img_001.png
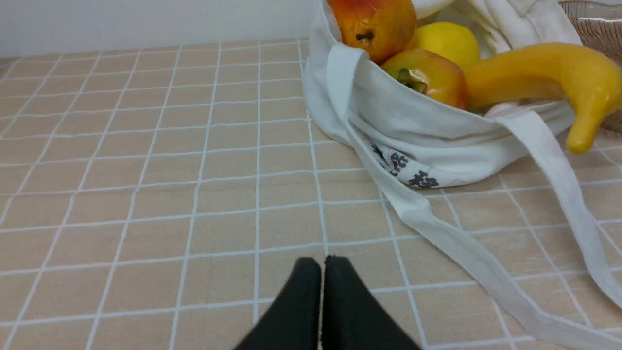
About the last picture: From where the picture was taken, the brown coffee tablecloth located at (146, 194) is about 13 in away.
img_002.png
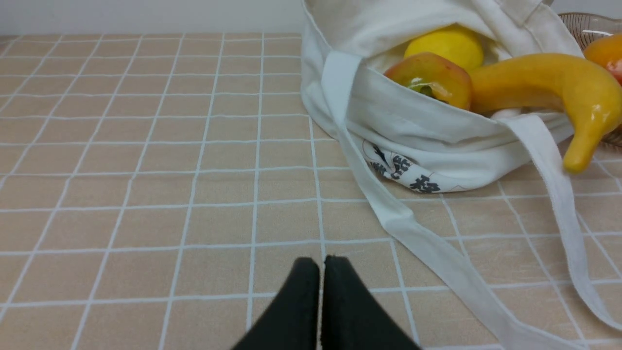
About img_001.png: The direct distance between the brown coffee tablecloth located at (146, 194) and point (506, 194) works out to 11 in.
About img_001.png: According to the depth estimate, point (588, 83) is 10 in from the camera.
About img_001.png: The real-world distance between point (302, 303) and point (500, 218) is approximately 10 in.
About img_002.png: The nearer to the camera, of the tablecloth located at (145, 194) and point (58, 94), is the tablecloth located at (145, 194).
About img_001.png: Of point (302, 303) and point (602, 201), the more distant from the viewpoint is point (602, 201).
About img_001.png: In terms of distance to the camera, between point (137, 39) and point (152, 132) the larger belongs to point (137, 39).
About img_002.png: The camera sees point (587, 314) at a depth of 10 in.
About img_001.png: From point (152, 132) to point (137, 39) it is 8 in.
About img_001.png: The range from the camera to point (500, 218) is 12 in.
